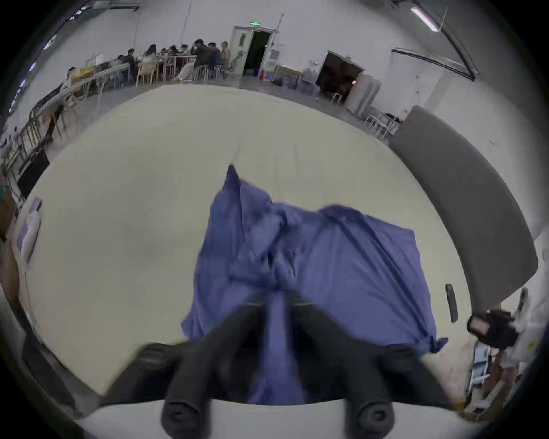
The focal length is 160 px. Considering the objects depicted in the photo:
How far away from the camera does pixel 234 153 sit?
1.259 feet

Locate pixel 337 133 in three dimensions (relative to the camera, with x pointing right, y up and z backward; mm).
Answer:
(337, 463, -752)

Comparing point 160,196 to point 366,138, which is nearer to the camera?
point 160,196

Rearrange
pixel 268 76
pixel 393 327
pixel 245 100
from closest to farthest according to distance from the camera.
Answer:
1. pixel 393 327
2. pixel 245 100
3. pixel 268 76

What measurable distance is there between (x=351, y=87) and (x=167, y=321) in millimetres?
8241

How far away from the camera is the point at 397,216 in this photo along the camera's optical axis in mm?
452

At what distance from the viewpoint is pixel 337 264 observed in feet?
0.68

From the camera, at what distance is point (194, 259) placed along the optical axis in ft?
0.71

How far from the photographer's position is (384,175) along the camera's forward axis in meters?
0.62

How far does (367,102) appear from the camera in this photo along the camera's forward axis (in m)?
4.41

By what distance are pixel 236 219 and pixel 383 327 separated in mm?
253

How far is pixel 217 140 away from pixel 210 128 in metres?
0.09

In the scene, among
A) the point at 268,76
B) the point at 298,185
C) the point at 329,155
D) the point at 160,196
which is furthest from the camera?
the point at 268,76

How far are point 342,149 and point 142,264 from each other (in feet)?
2.47

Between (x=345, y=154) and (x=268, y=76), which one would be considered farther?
(x=268, y=76)

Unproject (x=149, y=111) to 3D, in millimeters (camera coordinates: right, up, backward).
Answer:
(-529, 461, -447)

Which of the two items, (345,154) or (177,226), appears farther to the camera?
(345,154)

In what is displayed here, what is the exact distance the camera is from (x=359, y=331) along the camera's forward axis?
0.16 m

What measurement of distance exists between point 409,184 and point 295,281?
973mm

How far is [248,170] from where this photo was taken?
0.36 metres

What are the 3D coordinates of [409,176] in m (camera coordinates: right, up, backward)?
(0.883, 0.284, -0.806)

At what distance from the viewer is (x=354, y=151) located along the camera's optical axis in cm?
65.9

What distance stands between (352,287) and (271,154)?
1.227 feet
